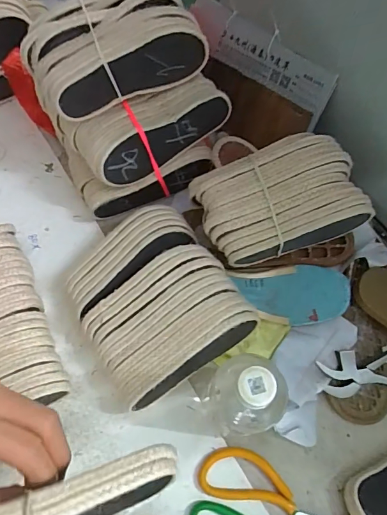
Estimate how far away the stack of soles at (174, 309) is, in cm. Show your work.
Edge pixels: (104, 237), (199, 369)
Real span ≈ 19.1 cm
Span in pixels = √((199 - 104)² + (369 - 237)²) = 163 px
Focal length ≈ 400 px
Depth = focal length · real span / span in pixels = 400 · 19.1 / 163 = 46.9 cm
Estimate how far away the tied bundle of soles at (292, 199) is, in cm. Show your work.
Edge pixels: (204, 232), (352, 167)
Real span ≈ 18.8 cm
Span in pixels = √((352 - 204)² + (232 - 167)²) = 162 px
Depth = focal length · real span / span in pixels = 400 · 18.8 / 162 = 46.4 cm
